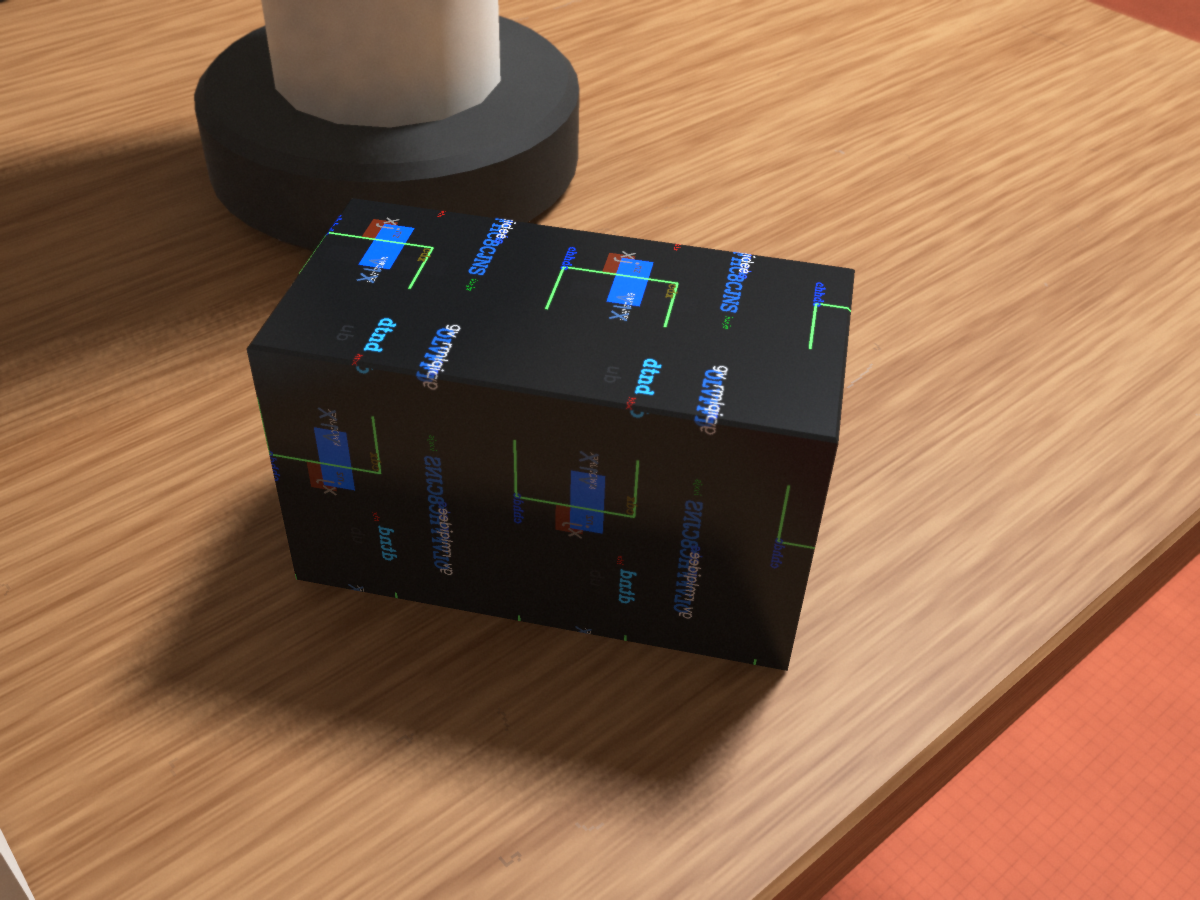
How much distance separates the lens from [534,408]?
23.8 centimetres

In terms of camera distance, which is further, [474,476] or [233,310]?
[233,310]

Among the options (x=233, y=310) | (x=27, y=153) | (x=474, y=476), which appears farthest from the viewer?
(x=27, y=153)

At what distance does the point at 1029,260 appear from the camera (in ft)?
1.334

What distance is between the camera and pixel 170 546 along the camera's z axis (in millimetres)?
300

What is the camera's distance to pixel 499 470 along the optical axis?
0.252 meters

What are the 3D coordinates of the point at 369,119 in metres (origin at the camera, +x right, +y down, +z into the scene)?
(-0.075, -0.107, 0.388)

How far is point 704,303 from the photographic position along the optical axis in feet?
0.849

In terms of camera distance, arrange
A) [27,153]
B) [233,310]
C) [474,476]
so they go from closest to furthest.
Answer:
[474,476] < [233,310] < [27,153]

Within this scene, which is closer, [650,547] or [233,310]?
[650,547]

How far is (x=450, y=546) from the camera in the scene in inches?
10.71

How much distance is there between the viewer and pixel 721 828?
248 millimetres

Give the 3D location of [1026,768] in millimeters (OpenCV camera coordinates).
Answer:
(345, 257, 969)

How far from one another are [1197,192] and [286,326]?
0.353 m

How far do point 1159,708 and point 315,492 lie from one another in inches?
37.16

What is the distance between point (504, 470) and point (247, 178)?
7.37 inches

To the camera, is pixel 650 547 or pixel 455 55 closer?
pixel 650 547

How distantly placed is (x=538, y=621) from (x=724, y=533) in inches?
2.24

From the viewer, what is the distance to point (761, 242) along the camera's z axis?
16.14 inches

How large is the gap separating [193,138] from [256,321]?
4.80 inches

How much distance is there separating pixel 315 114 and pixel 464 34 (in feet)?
0.183

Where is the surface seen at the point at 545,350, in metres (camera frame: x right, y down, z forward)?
(-0.011, -0.020, 0.245)

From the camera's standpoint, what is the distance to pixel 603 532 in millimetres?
258
